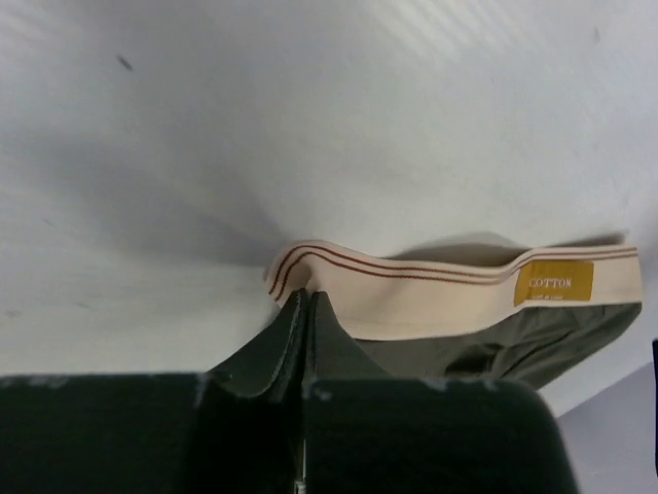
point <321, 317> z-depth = 4 inches.
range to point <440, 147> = 6 inches.
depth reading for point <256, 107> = 4 inches.
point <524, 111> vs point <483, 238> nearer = Point <524, 111>.
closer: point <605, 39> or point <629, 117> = Point <605, 39>.
